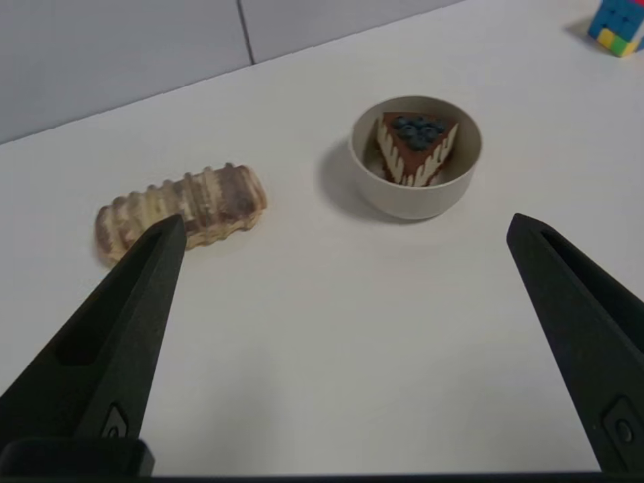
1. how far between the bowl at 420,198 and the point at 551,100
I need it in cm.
23.3 centimeters
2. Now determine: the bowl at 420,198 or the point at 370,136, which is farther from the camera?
the point at 370,136
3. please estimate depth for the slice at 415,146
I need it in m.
0.372 meters
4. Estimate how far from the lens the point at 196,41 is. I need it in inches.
19.8 inches
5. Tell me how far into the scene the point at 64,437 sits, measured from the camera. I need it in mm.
62 millimeters
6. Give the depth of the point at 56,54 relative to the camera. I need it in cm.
45.5 centimeters
